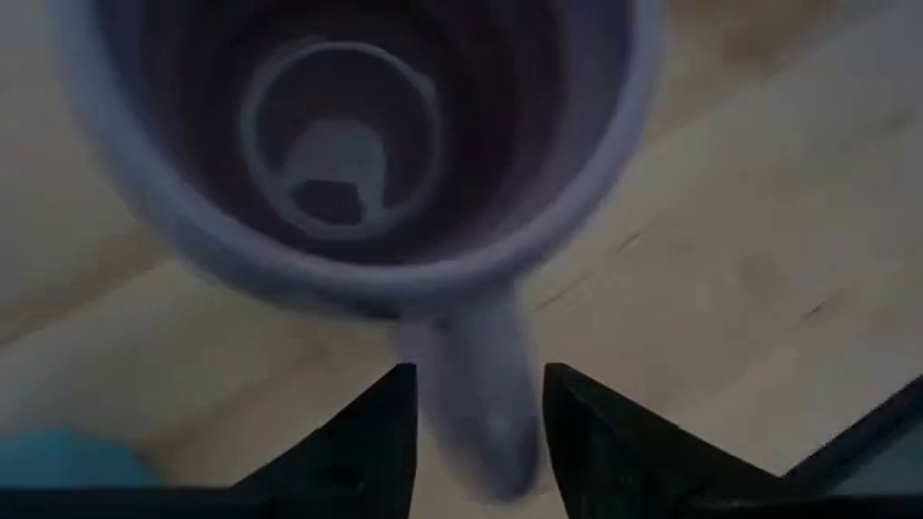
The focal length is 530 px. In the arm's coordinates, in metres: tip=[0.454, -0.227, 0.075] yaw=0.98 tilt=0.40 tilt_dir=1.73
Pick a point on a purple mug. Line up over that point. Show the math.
Purple mug: pixel (364, 148)
Going straight down, the gripper lands at: (408, 340)
Offset right in the image ≈ -0.016 m
Offset up in the image ≈ 0.059 m
Image right, in the arm's axes = (cos(yaw), sin(yaw)) = (cos(0.98), sin(0.98)) = (0.557, 0.830)
Image up, in the arm's axes = (-sin(yaw), cos(yaw)) = (-0.830, 0.557)
Move = offset right × image right + offset up × image up = -0.016 × (0.557, 0.830) + 0.059 × (-0.830, 0.557) = (-0.058, 0.020) m
Goal = tip + move = (0.454, -0.227) + (-0.058, 0.020) = (0.396, -0.207) m
Distance to move = √((-0.058)² + 0.020²) = 0.061 m
Lined up before moving (within 0.02 m)? 0.061 ≥ 0.02, so no
